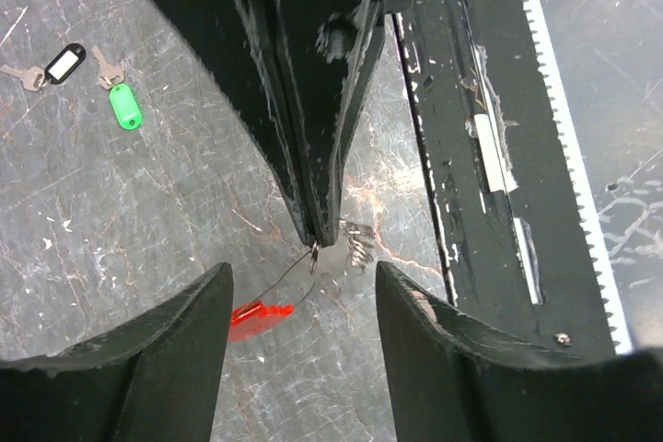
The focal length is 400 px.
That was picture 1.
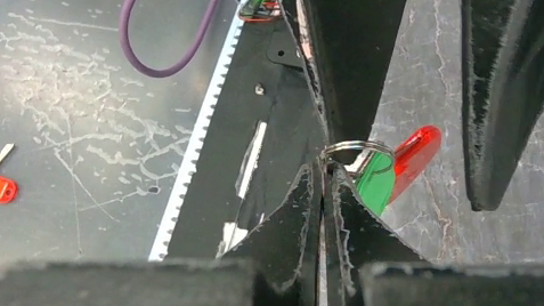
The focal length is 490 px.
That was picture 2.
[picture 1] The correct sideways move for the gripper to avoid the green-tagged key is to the right.
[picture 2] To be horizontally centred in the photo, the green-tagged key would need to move left.
